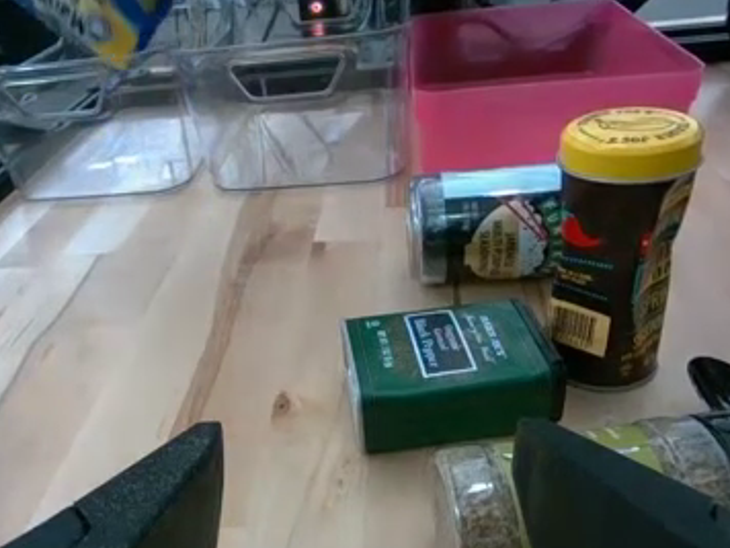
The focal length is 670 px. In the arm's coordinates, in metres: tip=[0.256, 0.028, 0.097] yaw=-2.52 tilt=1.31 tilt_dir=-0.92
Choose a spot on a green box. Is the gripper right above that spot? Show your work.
Green box: pixel (454, 372)
Where the gripper would land: below the image
Gap right in the image ≈ 0.036 m
Gap up in the image ≈ 0.123 m
Image right, in the arm's axes = (cos(yaw), sin(yaw)) = (cos(-2.52), sin(-2.52)) = (-0.813, -0.582)
Image up, in the arm's axes = (-sin(yaw), cos(yaw)) = (0.582, -0.813)
Move = gap right × image right + gap up × image up = 0.036 × (-0.813, -0.582) + 0.123 × (0.582, -0.813) = (0.042, -0.121) m
Goal = tip + move = (0.256, 0.028) + (0.042, -0.121) = (0.298, -0.093) m
Length of the move = √(0.042² + (-0.121)²) = 0.128 m
Lined up (within 0.02 m)? 0.128 ≥ 0.02, so no
